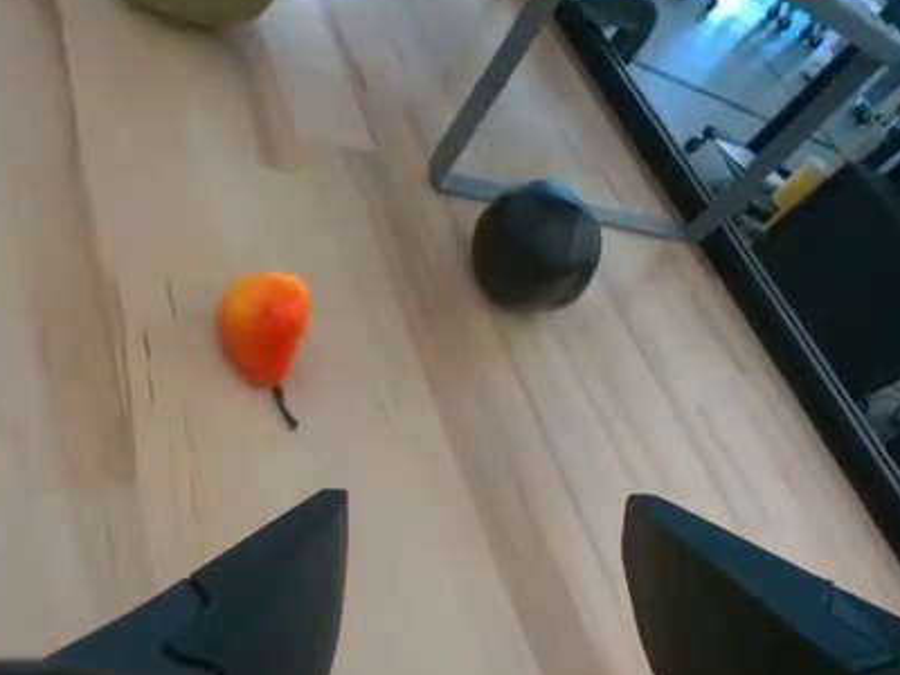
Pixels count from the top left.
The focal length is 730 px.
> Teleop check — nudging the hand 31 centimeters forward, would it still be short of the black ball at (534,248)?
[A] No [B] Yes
A
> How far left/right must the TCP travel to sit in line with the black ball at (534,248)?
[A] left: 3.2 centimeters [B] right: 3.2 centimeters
B
